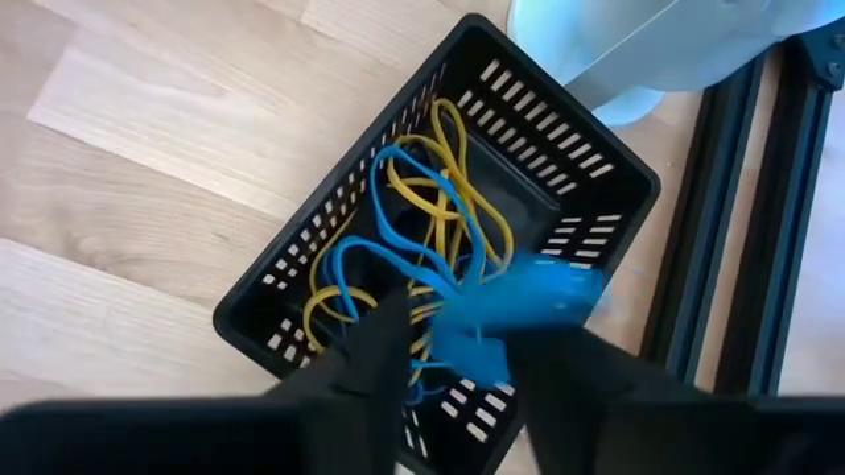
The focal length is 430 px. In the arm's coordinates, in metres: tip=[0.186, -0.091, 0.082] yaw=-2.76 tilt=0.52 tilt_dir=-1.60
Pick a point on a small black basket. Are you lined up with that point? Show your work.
Small black basket: at (436, 251)
Where the gripper would land: (395, 297)
Gap right in the image ≈ 0.011 m
Gap up in the image ≈ 0.019 m
Image right, in the arm's axes = (cos(yaw), sin(yaw)) = (cos(-2.76), sin(-2.76)) = (-0.928, -0.372)
Image up, in the arm's axes = (-sin(yaw), cos(yaw)) = (0.372, -0.928)
Move = gap right · image right + gap up · image up = 0.011 · (-0.928, -0.372) + 0.019 · (0.372, -0.928) = (-0.003, -0.022) m
Goal = tip + move = (0.186, -0.091) + (-0.003, -0.022) = (0.183, -0.113) m
Length of the move = √((-0.003)² + (-0.022)²) = 0.022 m
Lined up (within 0.02 m)? 0.022 ≥ 0.02, so no
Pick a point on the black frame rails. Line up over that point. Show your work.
Black frame rails: at (740, 264)
Where the gripper would land: (395, 297)
Gap right in the image ≈ 0.215 m
Gap up in the image ≈ 0.018 m
Image right, in the arm's axes = (cos(yaw), sin(yaw)) = (cos(-2.76), sin(-2.76)) = (-0.928, -0.372)
Image up, in the arm's axes = (-sin(yaw), cos(yaw)) = (0.372, -0.928)
Move = gap right · image right + gap up · image up = 0.215 · (-0.928, -0.372) + 0.018 · (0.372, -0.928) = (-0.193, -0.097) m
Goal = tip + move = (0.186, -0.091) + (-0.193, -0.097) = (-0.007, -0.188) m
Length of the move = √((-0.193)² + (-0.097)²) = 0.216 m
Lined up before the move (within 0.02 m)? 0.216 ≥ 0.02, so no
